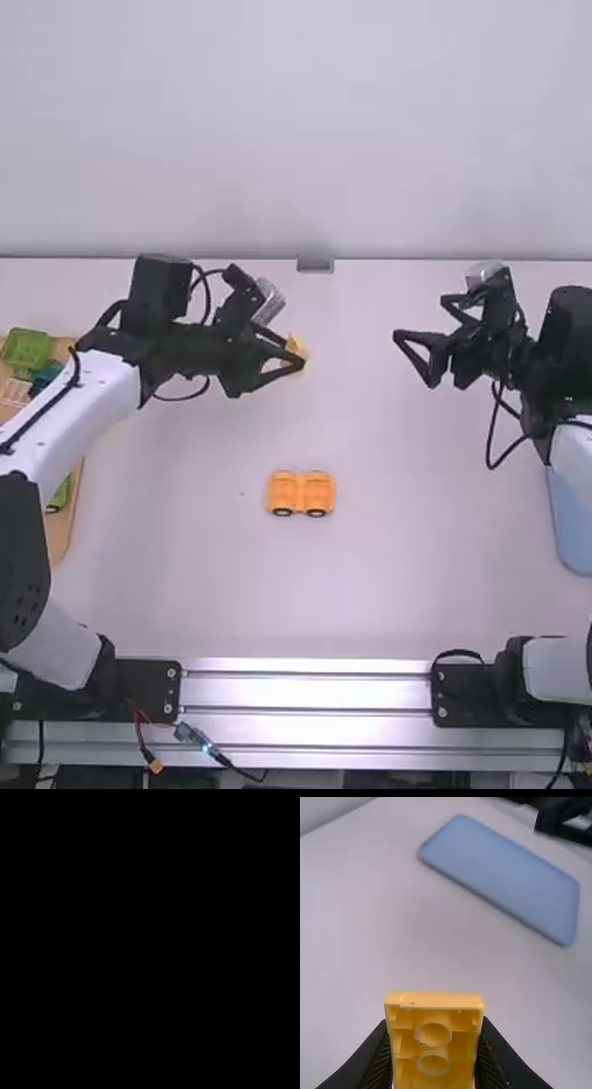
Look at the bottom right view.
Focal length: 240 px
Please estimate the fingertips' distance from the yellow block seen at (434, 1040). Answer: 1.5 centimeters
